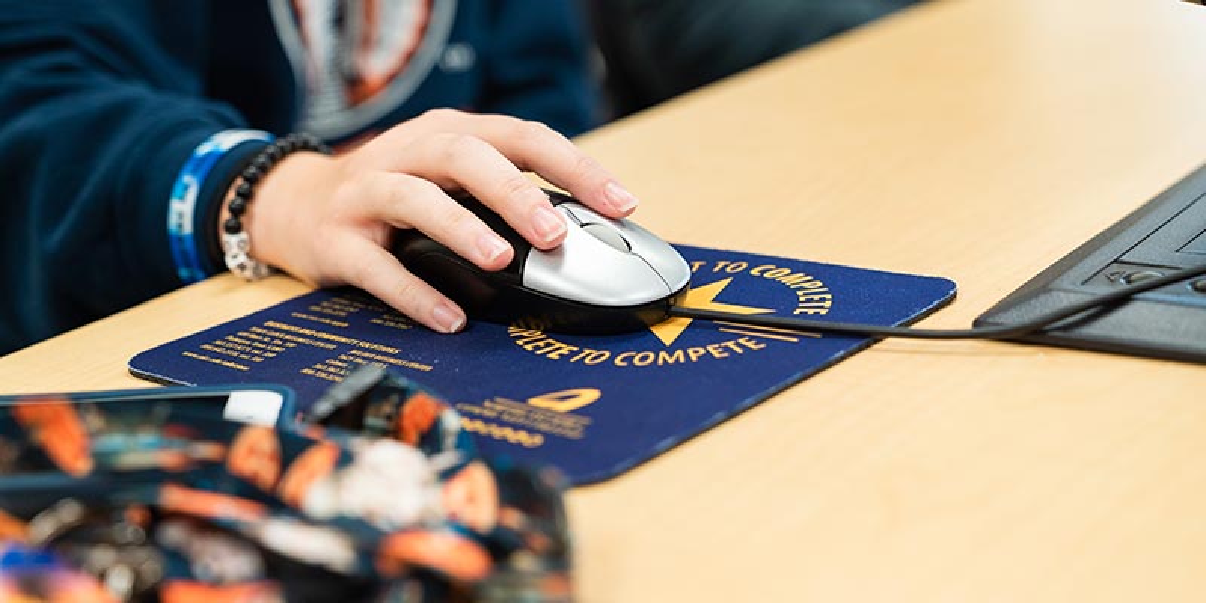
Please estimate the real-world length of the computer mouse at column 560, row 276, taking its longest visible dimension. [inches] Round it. It's about 4in long.
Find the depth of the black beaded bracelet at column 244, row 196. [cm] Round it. It's about 84cm away.
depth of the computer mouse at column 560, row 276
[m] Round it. It's 0.72m away.
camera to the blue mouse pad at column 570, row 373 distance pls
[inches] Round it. Around 27in.
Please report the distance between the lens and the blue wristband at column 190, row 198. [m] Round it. 0.86m or so.
